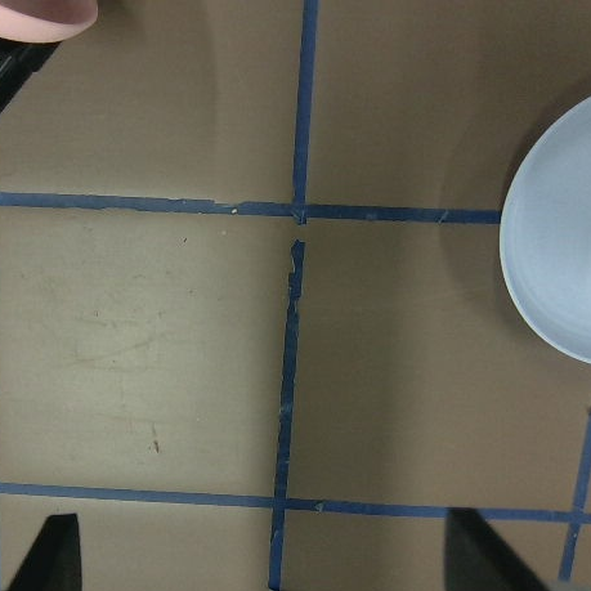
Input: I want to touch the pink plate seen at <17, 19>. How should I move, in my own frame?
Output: It needs 110 millimetres to the left, 186 millimetres up and 157 millimetres forward.
